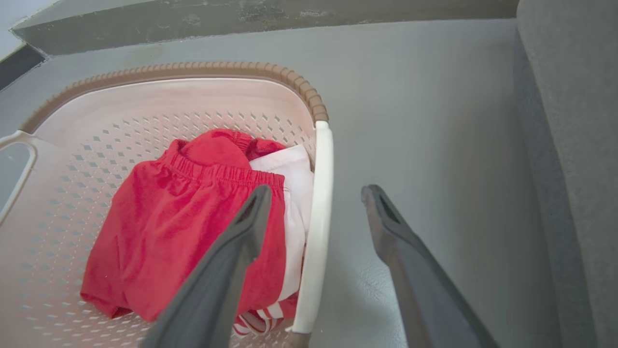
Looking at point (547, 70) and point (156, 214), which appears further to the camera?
point (156, 214)

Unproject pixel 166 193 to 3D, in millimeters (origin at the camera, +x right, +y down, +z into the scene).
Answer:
(-139, 20, 226)

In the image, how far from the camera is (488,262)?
0.214m

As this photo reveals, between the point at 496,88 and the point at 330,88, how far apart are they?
214 mm

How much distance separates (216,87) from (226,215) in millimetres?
113

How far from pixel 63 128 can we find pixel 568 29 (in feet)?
1.386

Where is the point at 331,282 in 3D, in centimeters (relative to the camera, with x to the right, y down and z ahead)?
(2.2, 10.8, 23.1)

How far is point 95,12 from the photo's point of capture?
0.444 m

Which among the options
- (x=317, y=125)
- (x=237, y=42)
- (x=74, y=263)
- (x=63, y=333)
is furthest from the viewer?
(x=237, y=42)

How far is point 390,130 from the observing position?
11.66 inches

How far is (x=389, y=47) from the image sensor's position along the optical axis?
0.360m

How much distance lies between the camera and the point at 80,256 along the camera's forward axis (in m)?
0.244

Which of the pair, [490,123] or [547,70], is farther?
[490,123]

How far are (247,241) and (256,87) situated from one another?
5.99 inches

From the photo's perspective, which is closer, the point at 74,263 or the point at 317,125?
the point at 317,125

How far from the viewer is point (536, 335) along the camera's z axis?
0.182m

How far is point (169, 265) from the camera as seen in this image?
19.1 centimetres

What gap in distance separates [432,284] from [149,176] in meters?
0.271

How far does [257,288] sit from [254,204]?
0.112 metres

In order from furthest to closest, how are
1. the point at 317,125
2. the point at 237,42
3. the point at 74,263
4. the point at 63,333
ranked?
the point at 237,42, the point at 74,263, the point at 63,333, the point at 317,125

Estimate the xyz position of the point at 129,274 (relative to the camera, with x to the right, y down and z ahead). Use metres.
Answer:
(-0.169, 0.095, 0.214)

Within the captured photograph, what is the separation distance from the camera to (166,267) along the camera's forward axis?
0.192m

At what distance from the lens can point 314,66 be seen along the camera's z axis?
36.9cm
